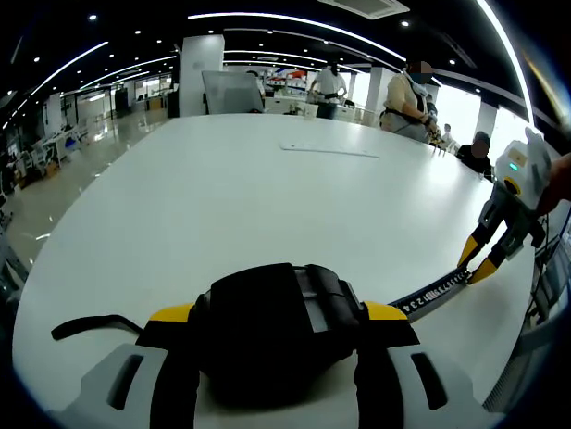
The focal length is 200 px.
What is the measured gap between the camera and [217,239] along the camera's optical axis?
0.666 feet

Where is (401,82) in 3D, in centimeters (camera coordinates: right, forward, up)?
(87.3, 103.0, 99.8)

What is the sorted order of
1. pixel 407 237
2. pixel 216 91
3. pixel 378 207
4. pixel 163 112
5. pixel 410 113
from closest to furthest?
pixel 407 237 < pixel 378 207 < pixel 216 91 < pixel 410 113 < pixel 163 112

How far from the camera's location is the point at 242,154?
41.7cm

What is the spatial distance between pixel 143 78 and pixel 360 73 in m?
6.447

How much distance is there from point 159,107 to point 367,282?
540.7 cm

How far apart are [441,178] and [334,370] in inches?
28.82

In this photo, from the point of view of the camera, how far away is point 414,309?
0.459 feet

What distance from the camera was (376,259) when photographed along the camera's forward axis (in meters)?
0.203

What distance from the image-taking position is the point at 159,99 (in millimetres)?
3484

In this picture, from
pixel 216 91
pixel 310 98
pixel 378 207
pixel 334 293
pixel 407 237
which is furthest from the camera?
pixel 310 98

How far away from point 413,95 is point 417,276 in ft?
5.060

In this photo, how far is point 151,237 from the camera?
18.8cm

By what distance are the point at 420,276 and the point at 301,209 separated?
18.1 centimetres

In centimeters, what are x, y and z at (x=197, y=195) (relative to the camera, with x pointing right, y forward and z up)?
(-12.9, 26.7, 2.9)

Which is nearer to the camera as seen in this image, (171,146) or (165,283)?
(165,283)

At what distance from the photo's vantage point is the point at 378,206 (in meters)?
0.301

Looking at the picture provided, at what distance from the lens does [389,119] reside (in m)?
1.233

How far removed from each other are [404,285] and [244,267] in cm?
17.1

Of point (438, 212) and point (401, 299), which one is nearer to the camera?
point (401, 299)

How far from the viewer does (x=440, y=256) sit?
0.702 ft

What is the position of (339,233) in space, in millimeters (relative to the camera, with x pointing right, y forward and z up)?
(66, 235, -23)

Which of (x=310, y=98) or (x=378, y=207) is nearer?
(x=378, y=207)
